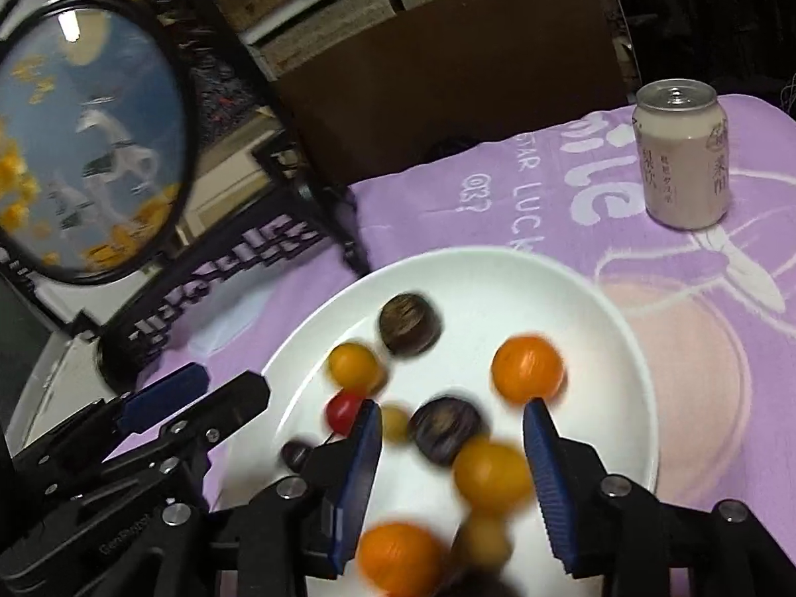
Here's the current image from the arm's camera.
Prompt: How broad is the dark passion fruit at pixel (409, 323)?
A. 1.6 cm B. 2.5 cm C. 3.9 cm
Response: C. 3.9 cm

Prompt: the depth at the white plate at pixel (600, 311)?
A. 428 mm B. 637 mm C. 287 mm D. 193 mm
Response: D. 193 mm

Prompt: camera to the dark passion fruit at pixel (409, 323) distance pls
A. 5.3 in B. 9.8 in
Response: B. 9.8 in

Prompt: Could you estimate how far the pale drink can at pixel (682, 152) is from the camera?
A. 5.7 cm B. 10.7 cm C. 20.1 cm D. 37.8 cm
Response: C. 20.1 cm

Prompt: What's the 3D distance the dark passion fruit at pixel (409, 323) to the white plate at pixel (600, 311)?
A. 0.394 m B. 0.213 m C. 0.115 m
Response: C. 0.115 m

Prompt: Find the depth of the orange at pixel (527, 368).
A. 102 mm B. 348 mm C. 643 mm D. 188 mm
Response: D. 188 mm

